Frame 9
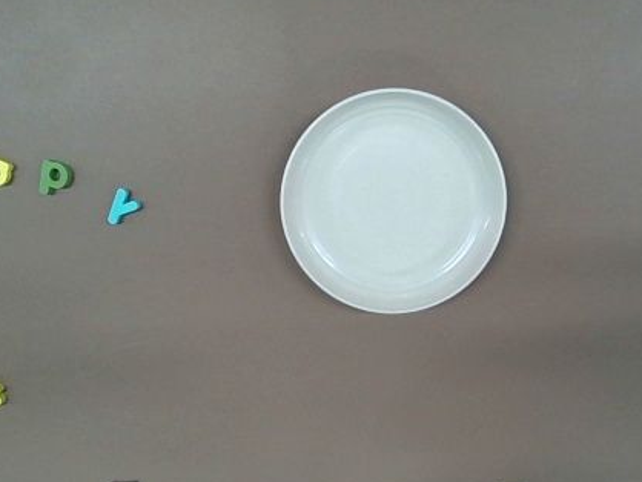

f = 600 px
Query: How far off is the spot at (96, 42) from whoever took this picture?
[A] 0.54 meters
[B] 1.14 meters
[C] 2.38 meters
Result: A
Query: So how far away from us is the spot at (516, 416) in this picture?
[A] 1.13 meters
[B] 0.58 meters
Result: B
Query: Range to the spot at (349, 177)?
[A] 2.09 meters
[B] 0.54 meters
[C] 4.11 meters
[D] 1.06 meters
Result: B
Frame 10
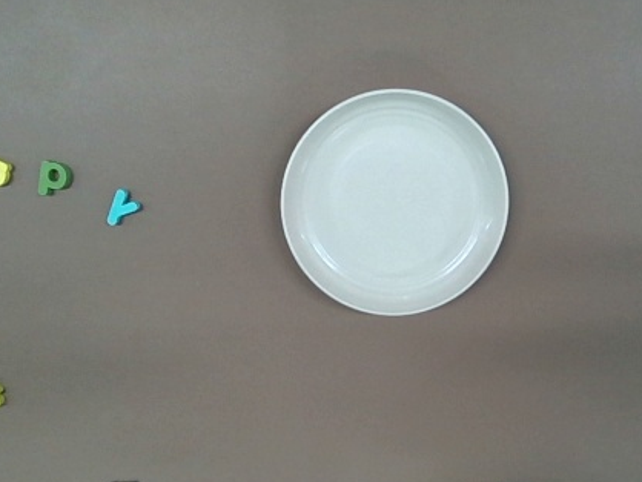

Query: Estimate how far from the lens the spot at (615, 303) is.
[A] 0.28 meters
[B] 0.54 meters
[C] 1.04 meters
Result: B
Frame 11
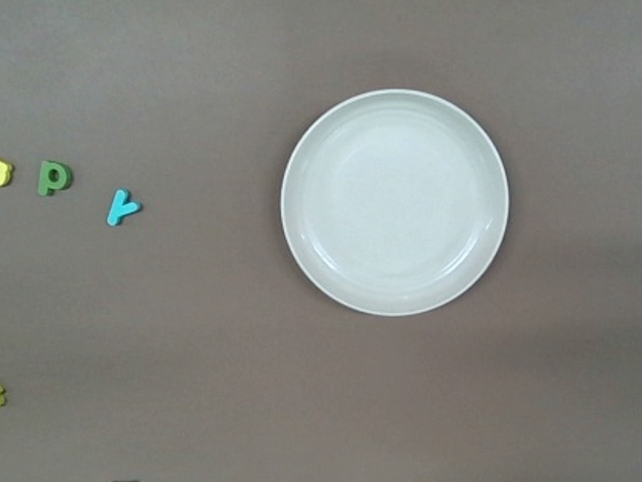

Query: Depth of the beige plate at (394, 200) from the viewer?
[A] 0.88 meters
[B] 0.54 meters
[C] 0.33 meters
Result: B
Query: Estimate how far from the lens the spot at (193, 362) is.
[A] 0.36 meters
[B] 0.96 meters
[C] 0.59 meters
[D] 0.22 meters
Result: C
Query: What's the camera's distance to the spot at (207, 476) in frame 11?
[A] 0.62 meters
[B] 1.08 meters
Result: A
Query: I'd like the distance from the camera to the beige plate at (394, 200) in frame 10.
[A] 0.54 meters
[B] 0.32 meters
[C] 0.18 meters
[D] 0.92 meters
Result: A
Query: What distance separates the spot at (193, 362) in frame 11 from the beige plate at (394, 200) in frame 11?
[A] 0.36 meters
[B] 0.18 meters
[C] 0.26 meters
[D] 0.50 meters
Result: C
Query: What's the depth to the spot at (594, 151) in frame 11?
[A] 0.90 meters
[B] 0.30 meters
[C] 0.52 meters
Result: C
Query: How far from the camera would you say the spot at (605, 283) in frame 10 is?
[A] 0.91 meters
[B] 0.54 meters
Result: B
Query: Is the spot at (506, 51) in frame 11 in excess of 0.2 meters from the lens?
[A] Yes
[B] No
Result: A
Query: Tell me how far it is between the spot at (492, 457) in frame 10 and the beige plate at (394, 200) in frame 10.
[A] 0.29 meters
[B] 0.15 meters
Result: A
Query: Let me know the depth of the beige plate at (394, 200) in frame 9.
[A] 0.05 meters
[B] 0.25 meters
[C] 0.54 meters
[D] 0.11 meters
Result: C
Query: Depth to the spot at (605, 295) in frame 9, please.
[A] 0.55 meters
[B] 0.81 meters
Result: A
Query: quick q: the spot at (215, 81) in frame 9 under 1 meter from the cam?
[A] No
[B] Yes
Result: B
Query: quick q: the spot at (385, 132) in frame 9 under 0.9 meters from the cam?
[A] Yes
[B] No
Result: A
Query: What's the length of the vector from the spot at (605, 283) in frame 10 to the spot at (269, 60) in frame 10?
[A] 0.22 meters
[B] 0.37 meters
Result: B
